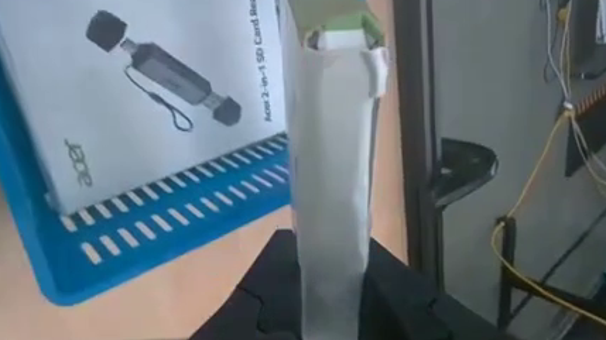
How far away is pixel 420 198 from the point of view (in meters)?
0.348

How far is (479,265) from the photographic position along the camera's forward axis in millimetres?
2537

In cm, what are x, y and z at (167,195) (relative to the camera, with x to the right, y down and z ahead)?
(-5.7, 1.1, 19.1)

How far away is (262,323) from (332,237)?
0.021 metres

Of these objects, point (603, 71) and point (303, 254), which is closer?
point (303, 254)

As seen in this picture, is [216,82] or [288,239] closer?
[288,239]

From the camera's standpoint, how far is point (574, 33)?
2.663 m

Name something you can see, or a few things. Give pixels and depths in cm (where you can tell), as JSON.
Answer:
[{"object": "blue bin", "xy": [61, 258]}, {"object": "white printed packet", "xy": [338, 188], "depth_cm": 7.6}]

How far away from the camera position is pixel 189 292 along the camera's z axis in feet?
0.791

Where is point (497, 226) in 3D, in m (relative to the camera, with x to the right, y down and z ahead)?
(1.067, 0.312, 2.573)

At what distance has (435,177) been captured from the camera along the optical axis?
0.346 m

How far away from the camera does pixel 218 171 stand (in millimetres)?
210

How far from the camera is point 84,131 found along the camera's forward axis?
0.163 meters

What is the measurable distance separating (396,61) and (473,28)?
1857 mm

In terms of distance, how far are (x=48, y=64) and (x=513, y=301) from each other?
3306 millimetres

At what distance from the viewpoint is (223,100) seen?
20.4 cm

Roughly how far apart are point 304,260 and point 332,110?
1.05 inches

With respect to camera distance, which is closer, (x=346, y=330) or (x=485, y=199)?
(x=346, y=330)
